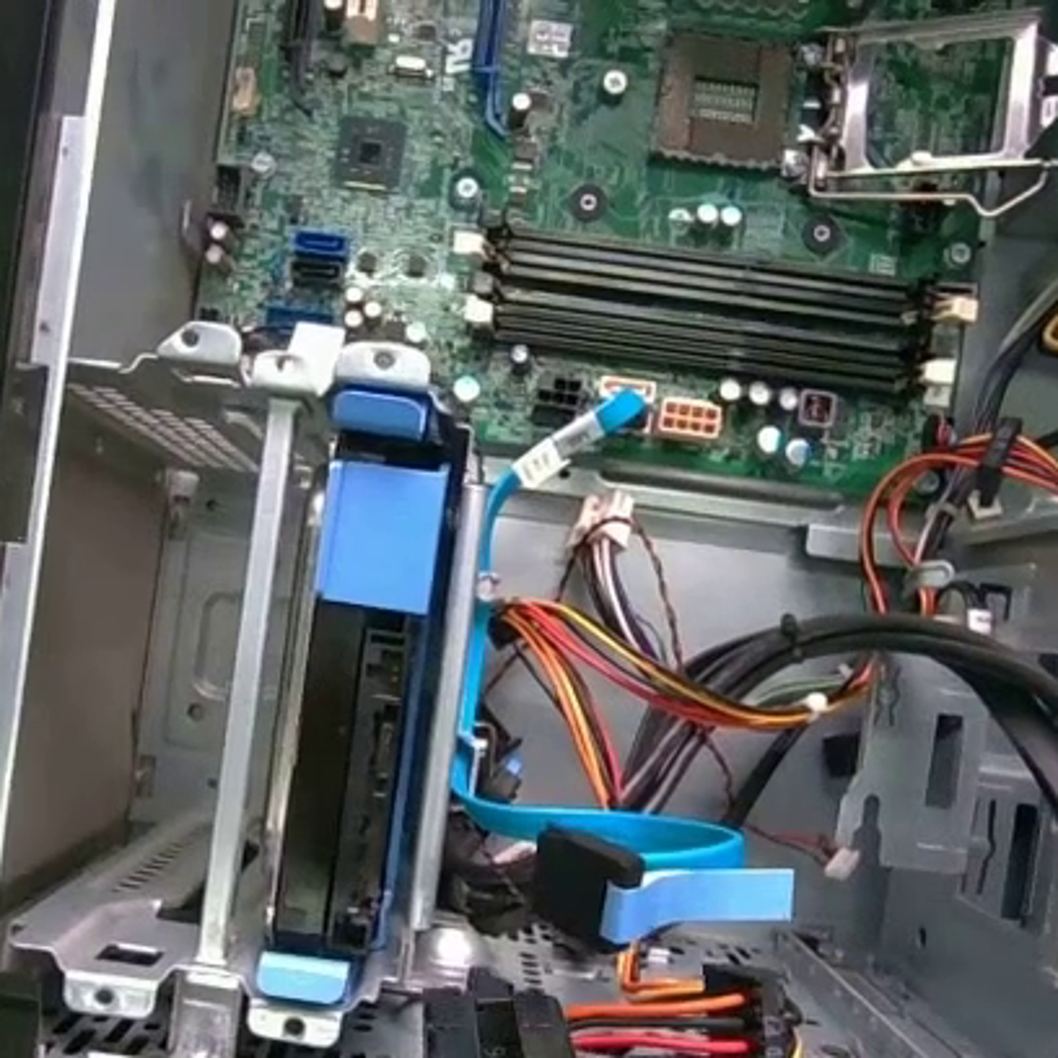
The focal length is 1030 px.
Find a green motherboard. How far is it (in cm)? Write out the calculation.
Location: (545, 162)
Opposite edges: (211, 247), (976, 247)
Apparent span = 976 - 211 = 765 px
True span ~ 24.2 cm
Depth = focal length * true span / apparent span = 1030 * 24.2 / 765 = 32.6 cm
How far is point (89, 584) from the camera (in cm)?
27.7
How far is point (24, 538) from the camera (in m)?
0.183
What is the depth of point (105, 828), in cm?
30.9
